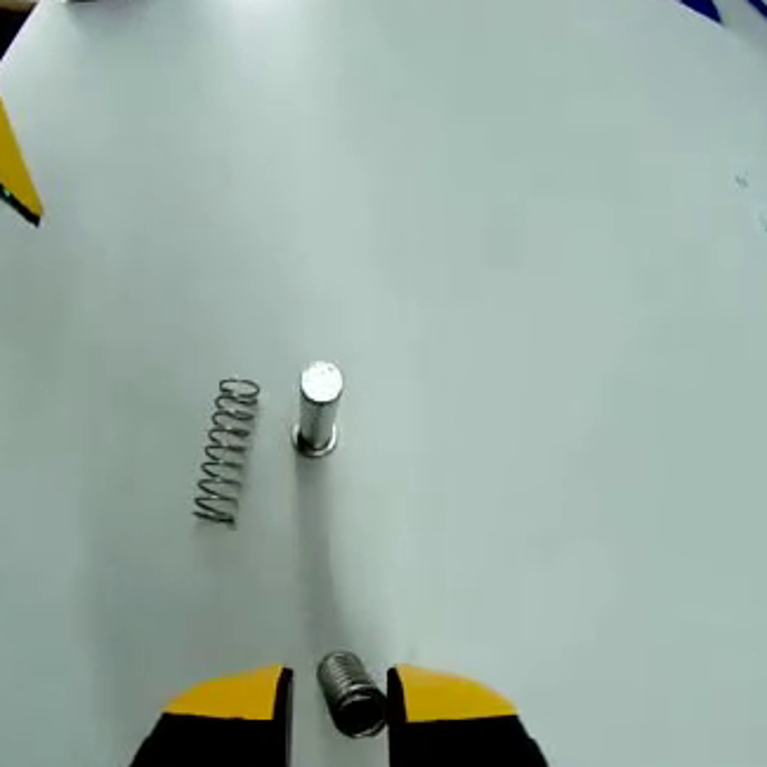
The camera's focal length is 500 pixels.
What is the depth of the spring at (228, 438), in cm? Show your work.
Actual size ≈ 5.6 cm
Edge pixels: (212, 522), (240, 378)
Apparent size = √((240 − 212)² + (522 − 378)²) = 147 px
Distance from the camera = focal length × actual size ÷ apparent size = 500 × 5.6 ÷ 147 = 19.0 cm
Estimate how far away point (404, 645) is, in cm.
17.1
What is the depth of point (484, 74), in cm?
26.1
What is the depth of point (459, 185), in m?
0.23
